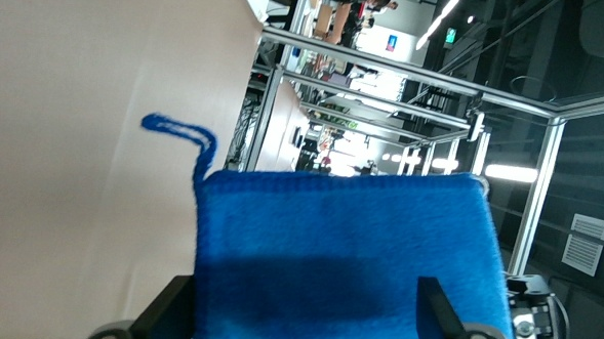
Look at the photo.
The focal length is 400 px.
What lateral correction lines the TCP up with the cloth near x=311, y=260?
Answer:
right 0.3 cm
What vertical offset, in the gripper frame, lies between the cloth near x=311, y=260 and the gripper's approach axis?
Answer:
up 2.2 cm
